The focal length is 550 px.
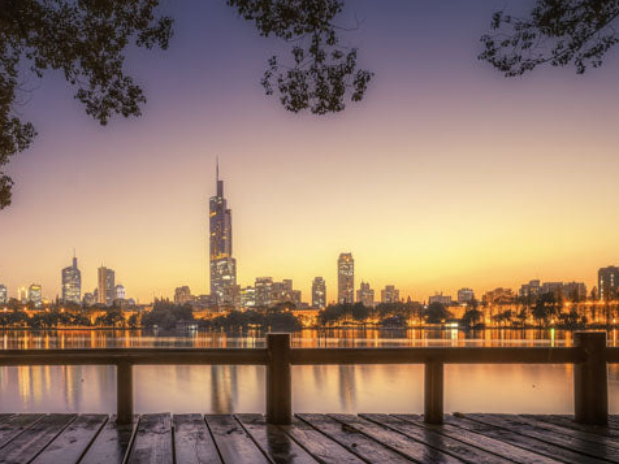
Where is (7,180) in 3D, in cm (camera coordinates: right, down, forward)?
(-416, -71, 663)

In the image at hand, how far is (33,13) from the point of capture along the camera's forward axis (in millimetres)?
5897

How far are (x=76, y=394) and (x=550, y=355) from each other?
30245mm

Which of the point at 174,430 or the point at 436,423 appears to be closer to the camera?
the point at 174,430

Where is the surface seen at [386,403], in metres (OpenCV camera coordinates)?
(3.21, 8.66, 29.78)

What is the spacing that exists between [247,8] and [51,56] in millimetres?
2500

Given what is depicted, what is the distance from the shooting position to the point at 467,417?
6918mm

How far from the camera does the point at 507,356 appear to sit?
21.0 feet

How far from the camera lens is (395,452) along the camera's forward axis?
496cm

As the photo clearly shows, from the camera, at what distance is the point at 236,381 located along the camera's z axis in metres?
38.3

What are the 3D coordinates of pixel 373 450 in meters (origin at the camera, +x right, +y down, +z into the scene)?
(0.43, 1.87, 5.02)

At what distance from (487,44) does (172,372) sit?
40.1 metres

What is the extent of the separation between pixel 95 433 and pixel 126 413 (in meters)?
0.53

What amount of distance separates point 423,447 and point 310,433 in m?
1.03

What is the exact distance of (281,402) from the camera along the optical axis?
5.91 meters

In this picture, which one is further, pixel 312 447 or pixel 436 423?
pixel 436 423

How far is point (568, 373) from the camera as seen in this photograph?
143 feet

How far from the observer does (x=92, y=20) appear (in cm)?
625

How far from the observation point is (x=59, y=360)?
571 centimetres

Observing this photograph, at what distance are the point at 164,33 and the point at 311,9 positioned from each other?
5.81ft
